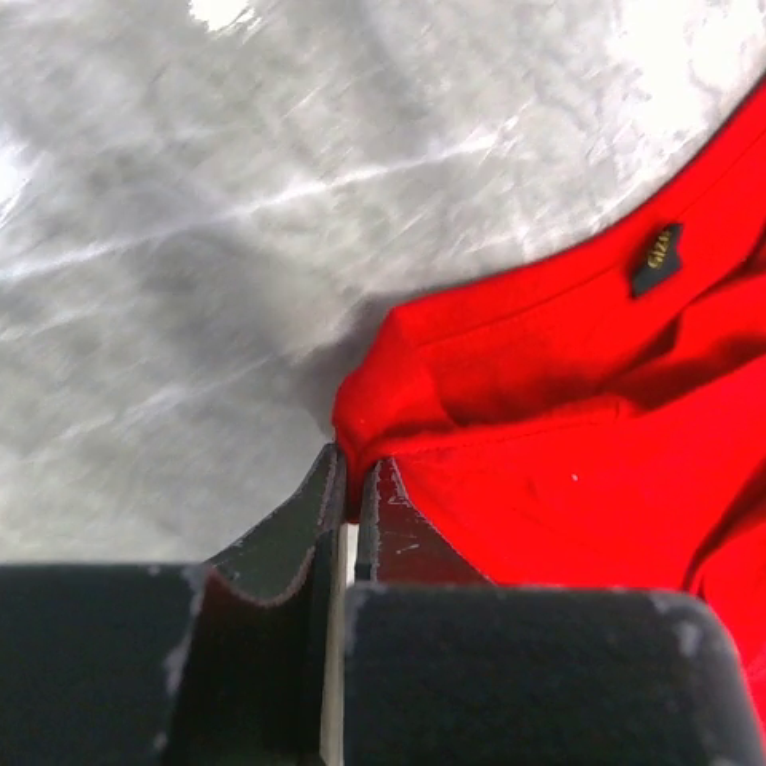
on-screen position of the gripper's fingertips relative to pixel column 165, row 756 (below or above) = Above.
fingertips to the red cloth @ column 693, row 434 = 121mm.
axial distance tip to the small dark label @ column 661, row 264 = 55mm.
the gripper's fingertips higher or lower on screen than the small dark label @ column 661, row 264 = Lower.
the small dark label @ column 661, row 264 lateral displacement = 81mm to the right.
